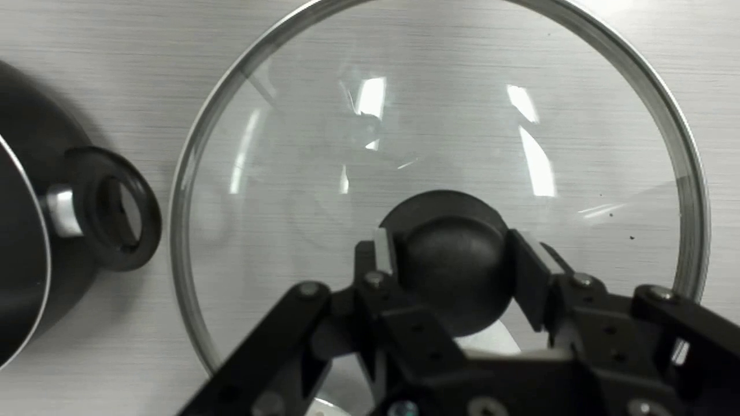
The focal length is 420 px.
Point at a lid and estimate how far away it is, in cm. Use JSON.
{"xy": [396, 99], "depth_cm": 35.5}
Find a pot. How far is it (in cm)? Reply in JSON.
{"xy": [67, 234], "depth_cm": 27.5}
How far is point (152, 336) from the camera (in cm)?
40.7
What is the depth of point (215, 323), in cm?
39.8
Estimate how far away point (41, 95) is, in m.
0.306
